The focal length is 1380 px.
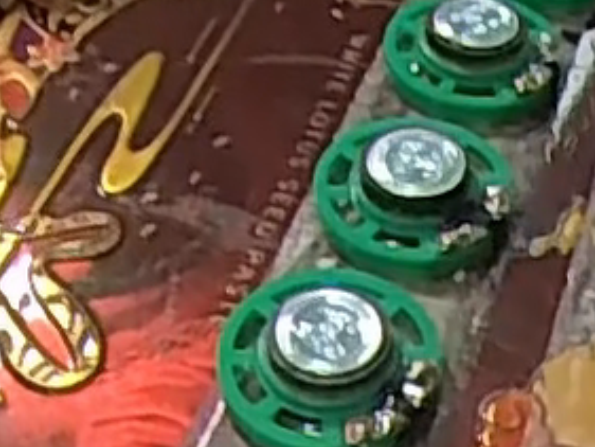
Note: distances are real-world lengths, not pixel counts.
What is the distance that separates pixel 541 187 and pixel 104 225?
63 millimetres

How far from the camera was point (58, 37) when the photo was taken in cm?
22.8

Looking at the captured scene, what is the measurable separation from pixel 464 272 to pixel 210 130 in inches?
1.86

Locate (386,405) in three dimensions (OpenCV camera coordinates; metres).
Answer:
(0.011, 0.022, 0.168)

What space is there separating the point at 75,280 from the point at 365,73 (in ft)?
0.19

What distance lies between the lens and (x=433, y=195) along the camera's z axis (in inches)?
7.44

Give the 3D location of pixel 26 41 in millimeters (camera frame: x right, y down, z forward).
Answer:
(-43, -29, 227)

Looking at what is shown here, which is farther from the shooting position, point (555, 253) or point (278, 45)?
point (278, 45)

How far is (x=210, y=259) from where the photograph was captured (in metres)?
0.19

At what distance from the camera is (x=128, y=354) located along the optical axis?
0.18 m

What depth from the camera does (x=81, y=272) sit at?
0.19 metres

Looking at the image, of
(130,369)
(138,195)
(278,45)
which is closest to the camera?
(130,369)

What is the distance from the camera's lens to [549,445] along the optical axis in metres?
0.17

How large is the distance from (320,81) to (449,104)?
0.02 m

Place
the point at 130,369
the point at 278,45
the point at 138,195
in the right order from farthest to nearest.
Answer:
1. the point at 278,45
2. the point at 138,195
3. the point at 130,369

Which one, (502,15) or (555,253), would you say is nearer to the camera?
(555,253)

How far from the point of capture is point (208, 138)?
0.686ft

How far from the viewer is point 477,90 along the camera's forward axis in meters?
0.21

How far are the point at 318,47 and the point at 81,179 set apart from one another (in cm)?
4.5

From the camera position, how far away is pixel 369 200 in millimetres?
190

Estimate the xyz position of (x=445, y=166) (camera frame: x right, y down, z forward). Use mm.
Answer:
(20, -8, 190)

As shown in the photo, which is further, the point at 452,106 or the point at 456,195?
the point at 452,106
